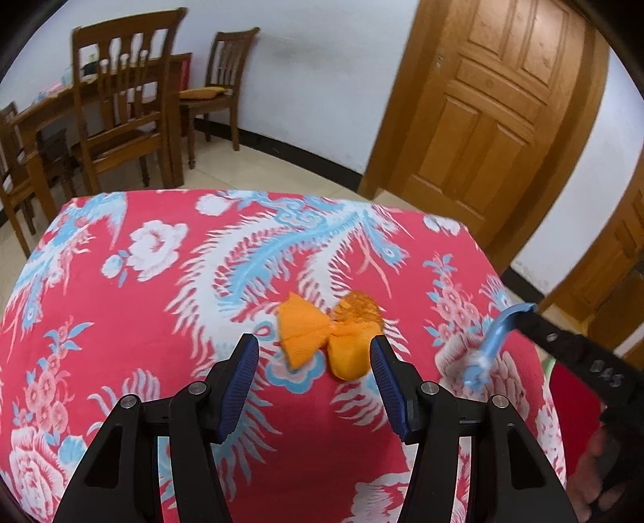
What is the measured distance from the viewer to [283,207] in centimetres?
25.1

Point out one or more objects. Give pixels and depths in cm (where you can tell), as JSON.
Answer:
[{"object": "blue disposable razor", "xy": [488, 342]}, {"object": "red floral tablecloth", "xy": [120, 342], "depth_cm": 12.5}, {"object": "orange wrapper", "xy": [322, 338], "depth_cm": 14.7}]

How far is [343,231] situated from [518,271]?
138.6 cm

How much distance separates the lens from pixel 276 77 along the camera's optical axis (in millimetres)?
1161

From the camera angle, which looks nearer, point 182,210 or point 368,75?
point 182,210

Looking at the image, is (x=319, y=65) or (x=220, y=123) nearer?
(x=319, y=65)

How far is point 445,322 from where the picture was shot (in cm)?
19.3

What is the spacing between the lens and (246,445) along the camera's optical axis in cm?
10.9

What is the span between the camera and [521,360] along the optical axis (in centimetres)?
17.9

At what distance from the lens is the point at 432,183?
1301 mm

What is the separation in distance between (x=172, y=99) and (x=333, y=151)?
0.941 meters

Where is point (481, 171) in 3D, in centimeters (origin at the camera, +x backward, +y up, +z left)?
(-108.1, 58.1, -92.7)

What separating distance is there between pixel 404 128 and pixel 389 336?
135.3 centimetres

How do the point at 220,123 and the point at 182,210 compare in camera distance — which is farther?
the point at 220,123

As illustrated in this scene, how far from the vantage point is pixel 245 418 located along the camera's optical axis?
0.391 feet

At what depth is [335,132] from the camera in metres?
1.255

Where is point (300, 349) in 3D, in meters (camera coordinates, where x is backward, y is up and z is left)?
(-0.143, -0.044, 0.010)

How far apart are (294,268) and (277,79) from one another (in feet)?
5.133
